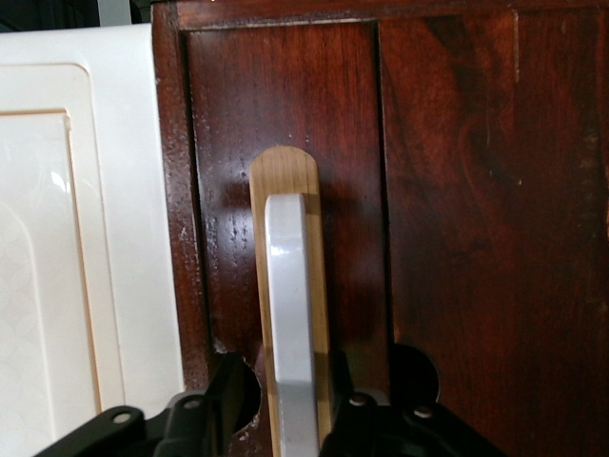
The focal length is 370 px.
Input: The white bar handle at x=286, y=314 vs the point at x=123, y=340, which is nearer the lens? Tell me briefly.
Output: The nearer one is the white bar handle at x=286, y=314.
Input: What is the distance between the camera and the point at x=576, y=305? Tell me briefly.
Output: Close to 15.9 cm.
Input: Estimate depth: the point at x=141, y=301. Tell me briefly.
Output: The point at x=141, y=301 sits about 16.4 cm away.
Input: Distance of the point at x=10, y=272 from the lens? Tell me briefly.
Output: About 16.4 cm.
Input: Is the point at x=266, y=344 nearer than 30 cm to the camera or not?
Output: yes
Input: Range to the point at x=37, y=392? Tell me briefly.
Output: 17.0 cm or so.
